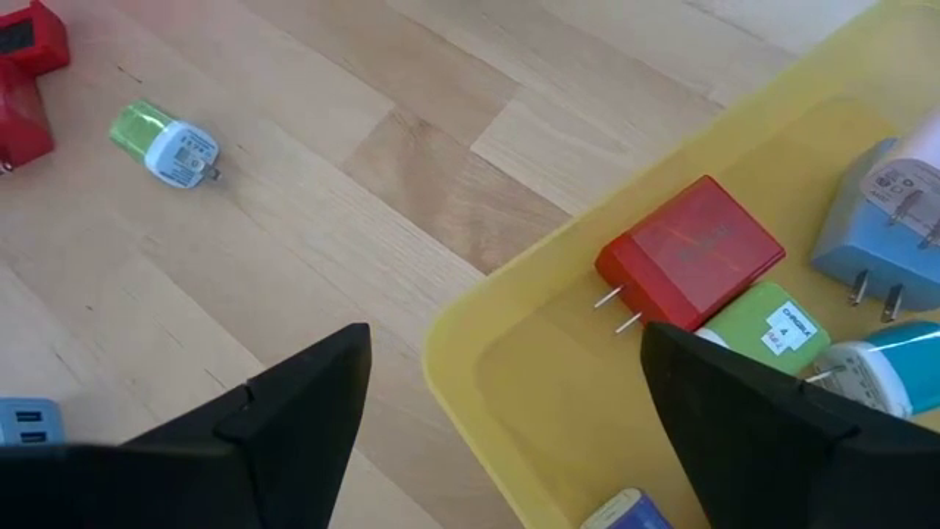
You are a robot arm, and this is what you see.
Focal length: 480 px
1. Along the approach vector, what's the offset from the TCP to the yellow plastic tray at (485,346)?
87 millimeters
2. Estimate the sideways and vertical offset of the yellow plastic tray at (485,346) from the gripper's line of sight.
4 millimeters left and 51 millimeters down
